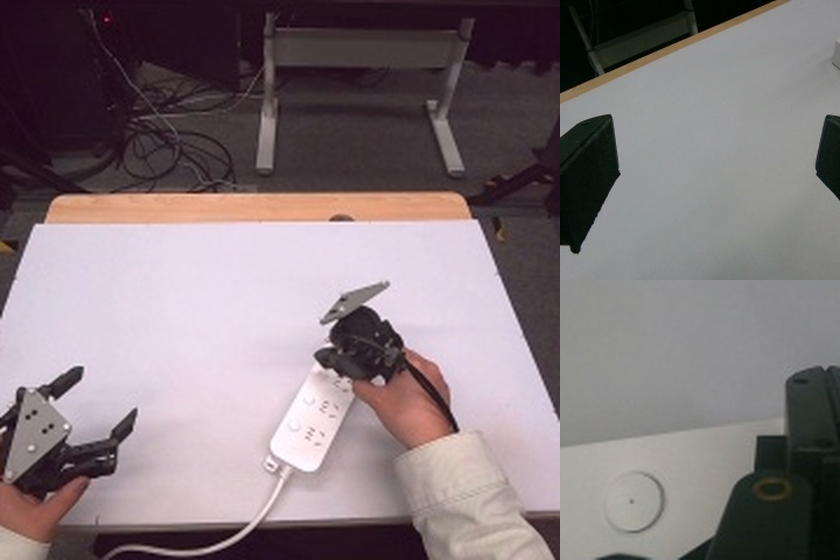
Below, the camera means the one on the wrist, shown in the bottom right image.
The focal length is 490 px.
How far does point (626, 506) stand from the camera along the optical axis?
0.417 ft

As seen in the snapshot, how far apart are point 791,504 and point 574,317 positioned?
135 millimetres

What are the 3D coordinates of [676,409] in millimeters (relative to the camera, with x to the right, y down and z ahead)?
(-7, -4, 165)

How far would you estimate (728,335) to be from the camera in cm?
16.8

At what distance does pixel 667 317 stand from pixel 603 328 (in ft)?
0.073

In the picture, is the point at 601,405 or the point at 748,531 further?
the point at 601,405

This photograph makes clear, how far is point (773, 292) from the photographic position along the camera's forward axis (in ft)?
0.557

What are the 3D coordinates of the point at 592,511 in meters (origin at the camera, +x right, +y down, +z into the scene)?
(-0.026, 0.022, 0.130)

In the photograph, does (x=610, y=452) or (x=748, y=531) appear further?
(x=610, y=452)

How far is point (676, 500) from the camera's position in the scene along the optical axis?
0.127 m

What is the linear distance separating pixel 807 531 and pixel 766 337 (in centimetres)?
11.5

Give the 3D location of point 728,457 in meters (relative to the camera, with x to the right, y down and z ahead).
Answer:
(0.008, 0.009, 0.127)

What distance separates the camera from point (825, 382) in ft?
0.293

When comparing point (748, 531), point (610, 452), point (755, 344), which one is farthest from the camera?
point (755, 344)

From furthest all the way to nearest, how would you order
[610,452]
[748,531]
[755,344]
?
[755,344] → [610,452] → [748,531]

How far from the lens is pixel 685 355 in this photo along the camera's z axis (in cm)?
16.9

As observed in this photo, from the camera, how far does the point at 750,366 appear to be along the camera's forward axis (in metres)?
0.165

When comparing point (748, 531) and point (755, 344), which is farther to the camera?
point (755, 344)

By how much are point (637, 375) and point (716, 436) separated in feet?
0.168

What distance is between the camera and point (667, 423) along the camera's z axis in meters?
0.164

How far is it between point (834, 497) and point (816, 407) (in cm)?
1.7

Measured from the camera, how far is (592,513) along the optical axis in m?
0.130
